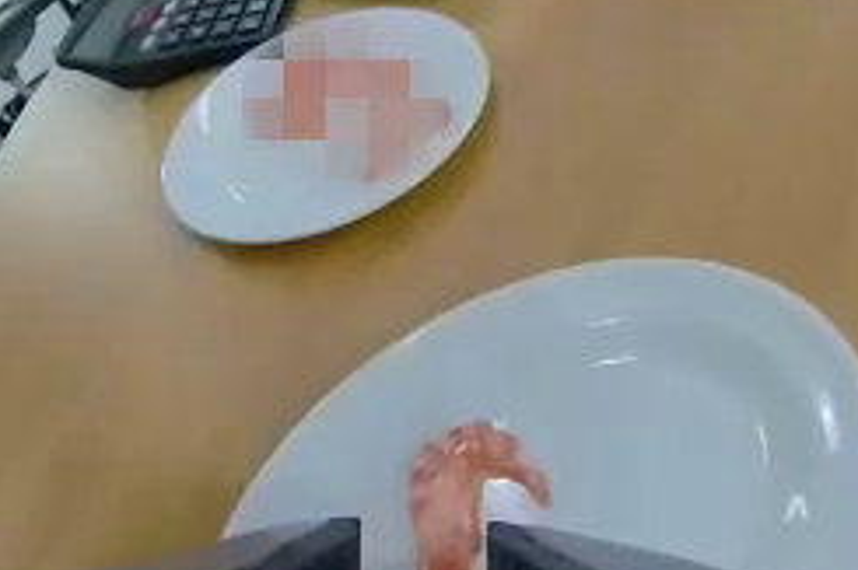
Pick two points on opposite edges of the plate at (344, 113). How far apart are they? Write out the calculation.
Real size ≈ 15.1 cm
Edge pixels: (167, 202), (477, 47)
Size in the image = √((477 − 167)² + (202 − 47)²) = 347 px
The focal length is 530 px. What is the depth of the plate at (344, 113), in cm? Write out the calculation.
Depth = focal length × real size / size in the image = 530 × 15.1 / 347 = 23.1 cm
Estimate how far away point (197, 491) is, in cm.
14.7
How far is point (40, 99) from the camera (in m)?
0.353
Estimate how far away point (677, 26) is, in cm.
21.8
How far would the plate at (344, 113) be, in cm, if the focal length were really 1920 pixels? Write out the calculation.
Depth = focal length × real size / size in the image = 1920 × 15.1 / 347 = 83.6 cm
